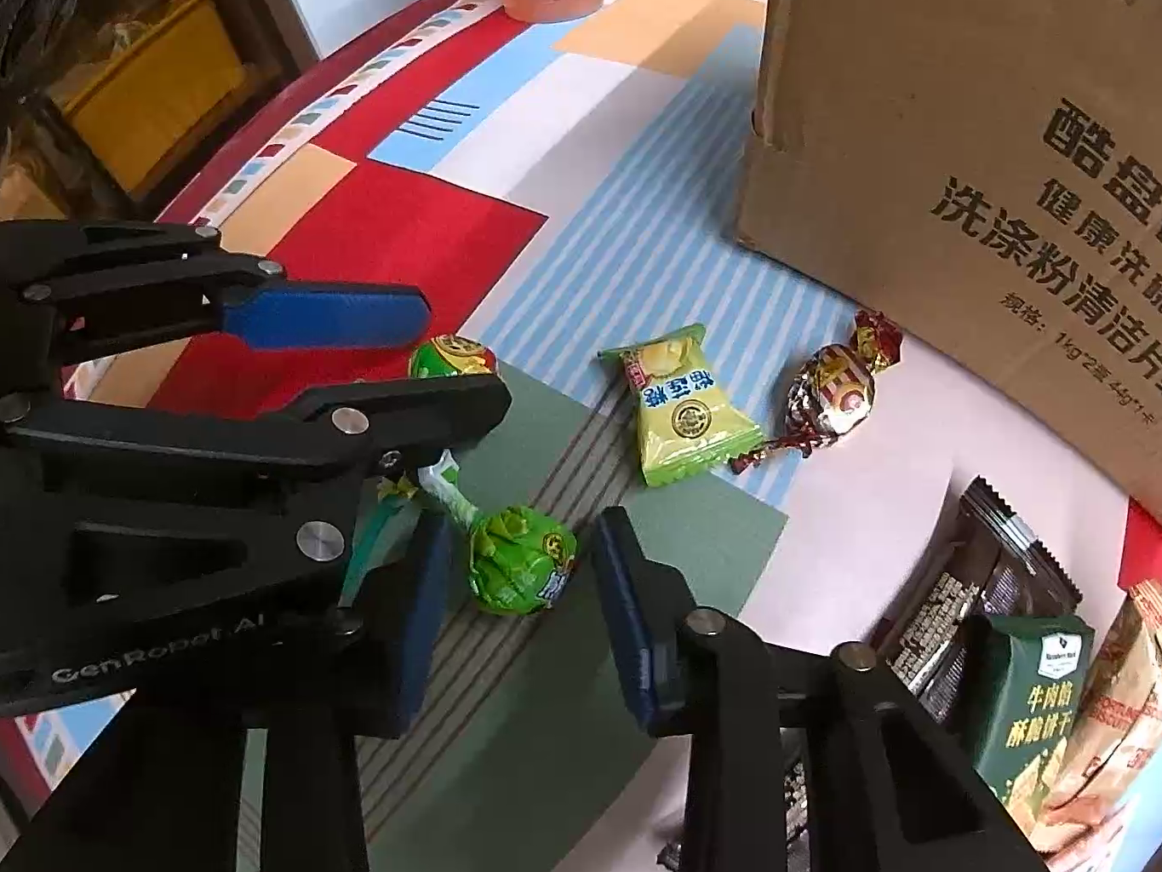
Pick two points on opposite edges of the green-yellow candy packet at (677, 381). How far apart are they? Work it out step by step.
Actual size ~ 3.5 cm
Edges: (661, 336), (708, 467)
Size in the image = sqrt((708 - 661)**2 + (467 - 336)**2) = 139 px
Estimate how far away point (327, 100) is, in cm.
24.5
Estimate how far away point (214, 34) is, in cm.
67.0
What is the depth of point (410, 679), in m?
0.069
